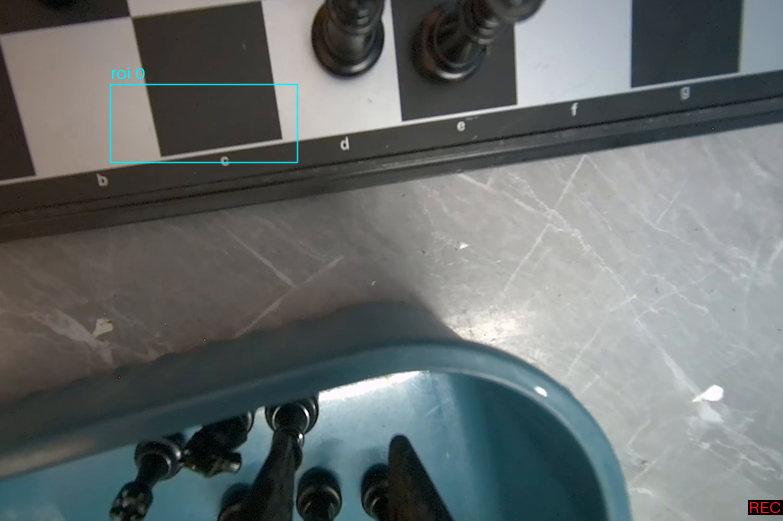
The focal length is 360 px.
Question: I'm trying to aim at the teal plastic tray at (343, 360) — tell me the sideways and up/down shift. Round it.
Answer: 0 centimetres right, 4 centimetres up

